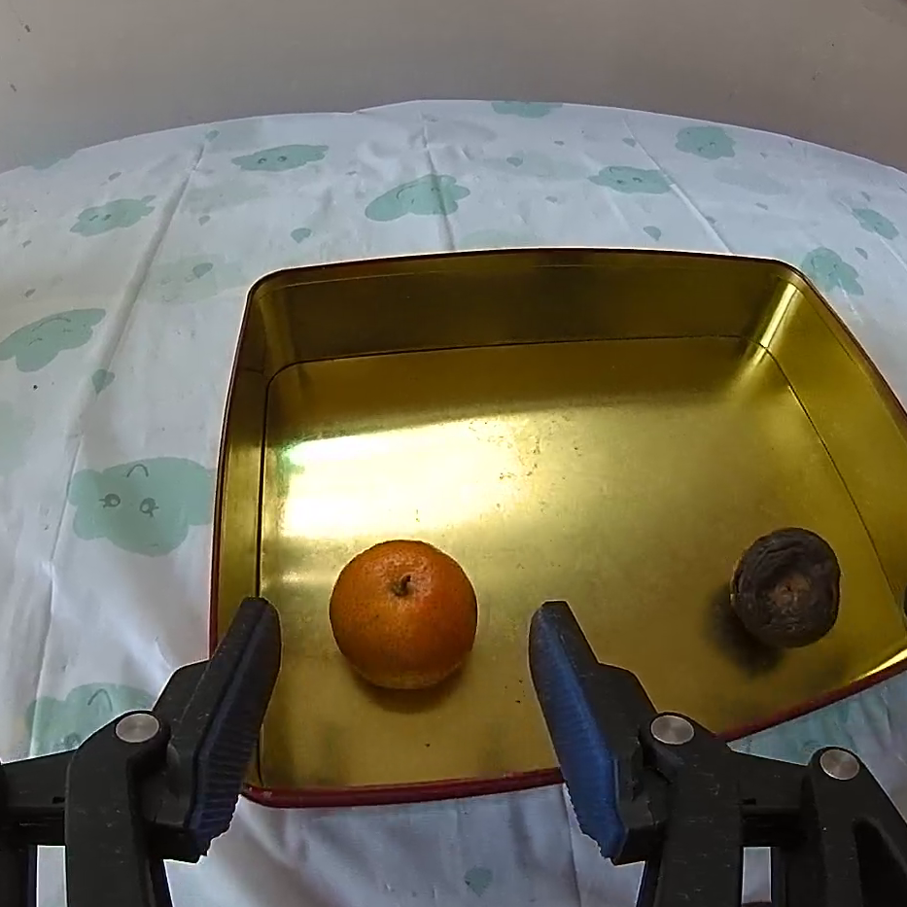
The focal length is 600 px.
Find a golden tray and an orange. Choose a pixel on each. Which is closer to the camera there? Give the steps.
Golden tray: pixel (244, 344), depth ~ 19.1 cm
Orange: pixel (404, 613), depth ~ 15.0 cm
Depths: 15.0 < 19.1
Answer: orange
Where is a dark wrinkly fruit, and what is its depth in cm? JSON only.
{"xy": [785, 587], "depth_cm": 15.5}
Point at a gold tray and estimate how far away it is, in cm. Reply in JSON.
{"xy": [497, 305], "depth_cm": 23.4}
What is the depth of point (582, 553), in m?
0.195
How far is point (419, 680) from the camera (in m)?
0.153
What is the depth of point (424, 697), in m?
0.167
